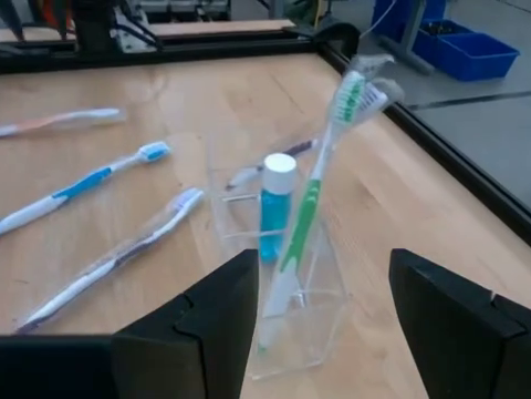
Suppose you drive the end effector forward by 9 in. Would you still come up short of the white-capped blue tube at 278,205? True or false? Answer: False.
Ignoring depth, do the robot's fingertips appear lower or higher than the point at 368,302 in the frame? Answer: Higher.
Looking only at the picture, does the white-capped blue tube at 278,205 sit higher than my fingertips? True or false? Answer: True.
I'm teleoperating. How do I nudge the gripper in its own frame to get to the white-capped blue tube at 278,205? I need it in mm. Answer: 19 mm left, 36 mm down, 139 mm forward.
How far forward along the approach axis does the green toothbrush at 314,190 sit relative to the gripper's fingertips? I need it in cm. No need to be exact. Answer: 10 cm.
